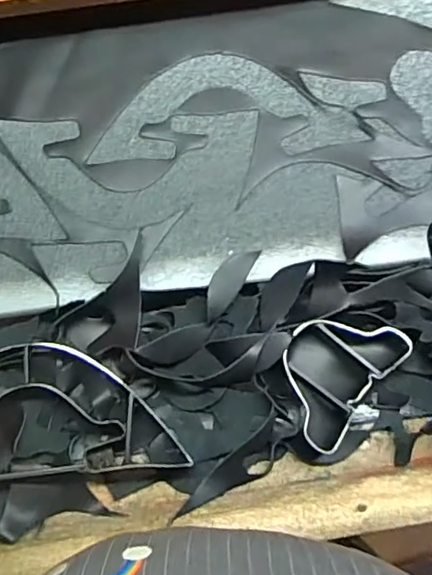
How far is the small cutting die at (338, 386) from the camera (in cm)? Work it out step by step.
Edges: (399, 329), (309, 446)
Actual size ≈ 13.6 cm
Size in the image = √((399 − 309)² + (446 − 329)²) = 148 px
Focal length ≈ 540 px
Depth = focal length × actual size ÷ size in the image = 540 × 13.6 ÷ 148 = 49.6 cm
